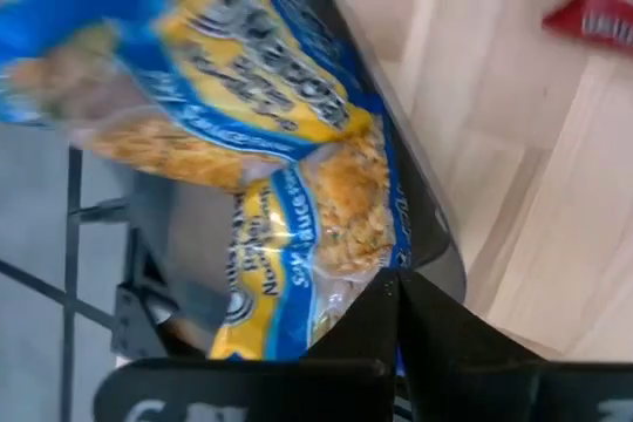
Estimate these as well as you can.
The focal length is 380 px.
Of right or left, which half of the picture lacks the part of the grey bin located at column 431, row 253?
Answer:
left
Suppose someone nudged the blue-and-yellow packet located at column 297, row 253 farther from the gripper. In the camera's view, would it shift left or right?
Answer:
left
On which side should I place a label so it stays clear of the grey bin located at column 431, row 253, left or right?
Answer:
left
